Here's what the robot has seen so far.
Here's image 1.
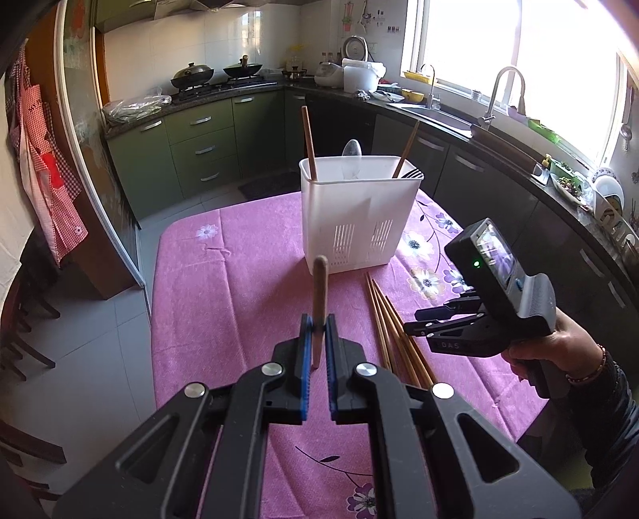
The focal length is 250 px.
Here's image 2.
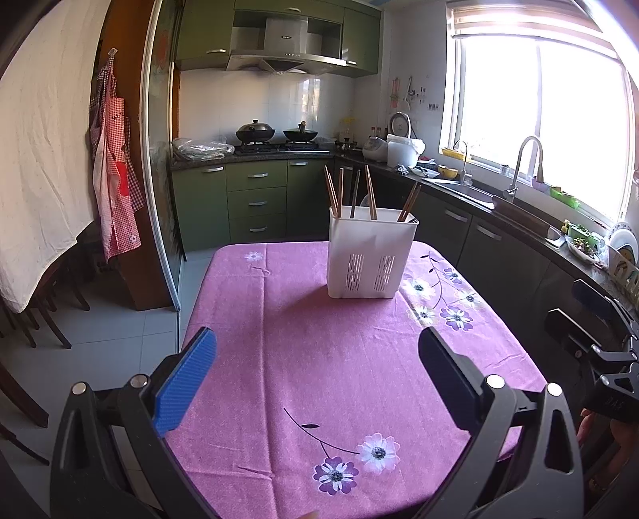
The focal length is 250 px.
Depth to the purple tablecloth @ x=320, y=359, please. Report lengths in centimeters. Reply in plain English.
33.2 centimetres from the camera.
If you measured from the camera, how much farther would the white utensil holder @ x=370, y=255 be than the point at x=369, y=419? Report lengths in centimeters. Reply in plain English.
I'd say 15.3 centimetres.
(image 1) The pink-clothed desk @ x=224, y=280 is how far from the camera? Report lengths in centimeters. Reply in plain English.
I'd estimate 35.0 centimetres.
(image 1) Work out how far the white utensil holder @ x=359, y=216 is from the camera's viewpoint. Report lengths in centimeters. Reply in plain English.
28.7 centimetres or so.
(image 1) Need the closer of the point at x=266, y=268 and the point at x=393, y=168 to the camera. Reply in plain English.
The closer one is the point at x=393, y=168.
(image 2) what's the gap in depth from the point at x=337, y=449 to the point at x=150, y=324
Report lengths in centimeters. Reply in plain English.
99.2 centimetres behind.
